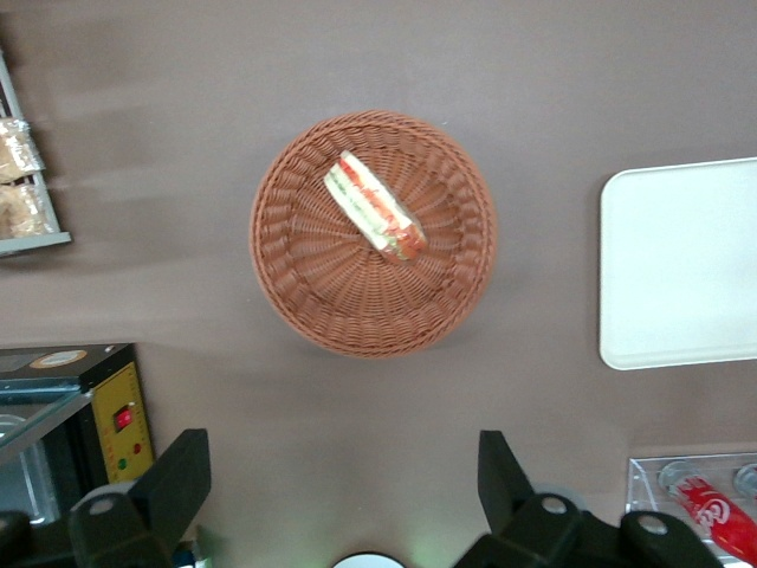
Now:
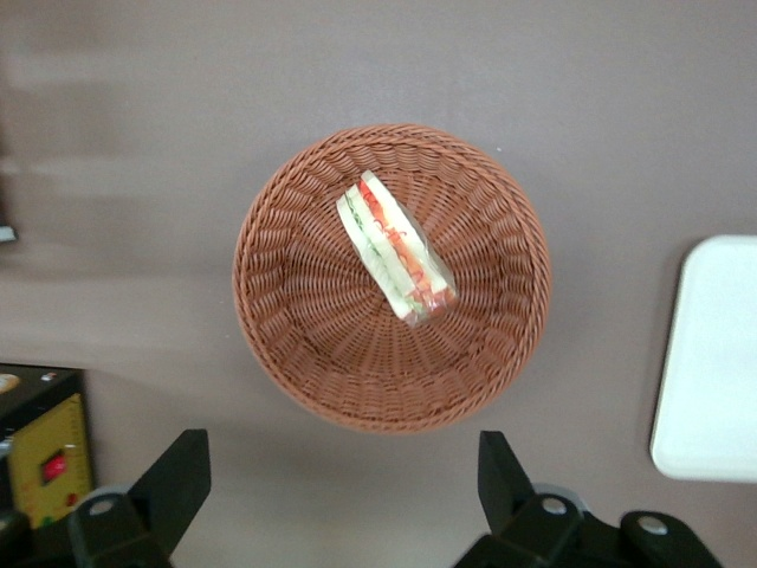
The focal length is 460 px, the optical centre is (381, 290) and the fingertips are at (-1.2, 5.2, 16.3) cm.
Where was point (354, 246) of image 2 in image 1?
[341, 209]
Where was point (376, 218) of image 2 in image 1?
[355, 183]
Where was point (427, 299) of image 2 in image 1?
[398, 234]
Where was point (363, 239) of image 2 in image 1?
[347, 200]
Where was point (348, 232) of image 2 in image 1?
[335, 199]
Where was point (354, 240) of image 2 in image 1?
[340, 203]
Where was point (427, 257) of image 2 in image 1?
[395, 205]
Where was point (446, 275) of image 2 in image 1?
[412, 218]
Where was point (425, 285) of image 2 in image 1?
[396, 224]
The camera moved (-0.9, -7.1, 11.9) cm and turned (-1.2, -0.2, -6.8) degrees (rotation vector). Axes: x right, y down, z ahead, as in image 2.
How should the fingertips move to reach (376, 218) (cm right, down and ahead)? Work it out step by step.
In image 1: (355, 183)
Lens distortion: small
Corrected for the turn = (355, 183) rotated by (1.2, 0.2, 6.8) degrees = (370, 171)
Shift in y = 171 − 218 = -47 px
Pixels from centre = 171 − 290 = -119 px
Depth = (focal length × move down − pixels from centre × move ahead) ÷ shift = (460 × (-7.1) − (-119) × 11.9) ÷ (-47) = (-3266 − (-1416.1)) ÷ (-47) = -1849.9 ÷ (-47) = 39.4 cm
Right of the camera = (x − centre x) × depth ÷ focal length = (376 − 381) × 39.4 ÷ 460 = -0.4 cm
Down from the camera = (y − centre y) × depth ÷ focal length = (218 − 290) × 39.4 ÷ 460 = -6.2 cm
Offset = (right, down, depth) − fingertips = (-0.4, -6.2, 39.4) − (-1.2, 5.2, 16.3) = (0.8, -11.4, 23.1) cm
Is that point where the fingertips would close? no
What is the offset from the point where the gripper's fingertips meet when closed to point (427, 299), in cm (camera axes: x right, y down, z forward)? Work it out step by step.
In image 1: (398, 234)
Lens distortion: small
Corrected for the turn = (398, 234) rotated by (1.2, 0.2, 6.8) degrees = (407, 227)
Shift in y = 227 − 299 = -72 px
Pixels from centre = 227 − 290 = -63 px
Depth = (focal length × move down − pixels from centre × move ahead) ÷ shift = (460 × (-7.1) − (-63) × 11.9) ÷ (-72) = (-3266 − (-749.7)) ÷ (-72) = -2516.3 ÷ (-72) = 34.9 cm
Right of the camera = (x − centre x) × depth ÷ focal length = (427 − 381) × 34.9 ÷ 460 = 3.5 cm
Down from the camera = (y − centre y) × depth ÷ focal length = (299 − 290) × 34.9 ÷ 460 = 0.7 cm
Offset = (right, down, depth) − fingertips = (3.5, 0.7, 34.9) − (-1.2, 5.2, 16.3) = (4.7, -4.5, 18.6) cm
Is that point where the fingertips would close? no
